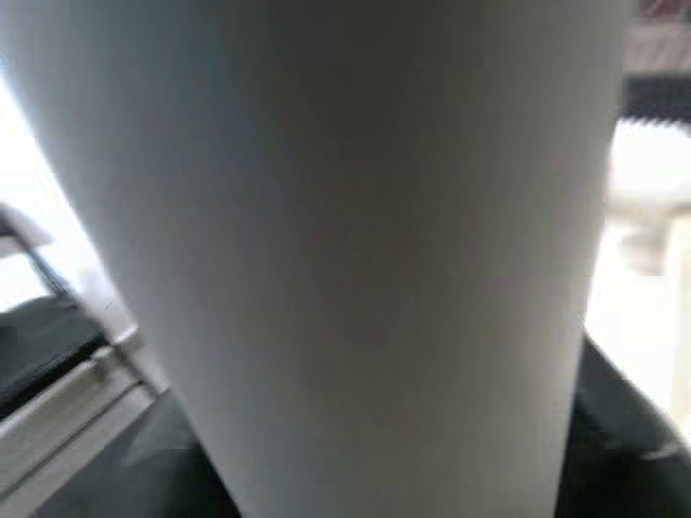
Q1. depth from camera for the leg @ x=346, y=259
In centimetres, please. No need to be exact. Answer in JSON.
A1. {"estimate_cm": 4}

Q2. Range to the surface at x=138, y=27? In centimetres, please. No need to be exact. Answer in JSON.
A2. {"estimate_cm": 3}

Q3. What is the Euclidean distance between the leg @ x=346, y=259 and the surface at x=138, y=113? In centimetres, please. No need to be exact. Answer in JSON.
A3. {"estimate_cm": 2}

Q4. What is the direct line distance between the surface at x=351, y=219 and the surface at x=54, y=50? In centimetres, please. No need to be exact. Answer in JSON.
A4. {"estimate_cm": 3}

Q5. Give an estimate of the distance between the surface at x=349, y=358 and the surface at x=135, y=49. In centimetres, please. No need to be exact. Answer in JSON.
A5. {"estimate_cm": 4}

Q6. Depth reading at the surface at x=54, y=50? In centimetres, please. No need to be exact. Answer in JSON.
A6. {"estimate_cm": 4}

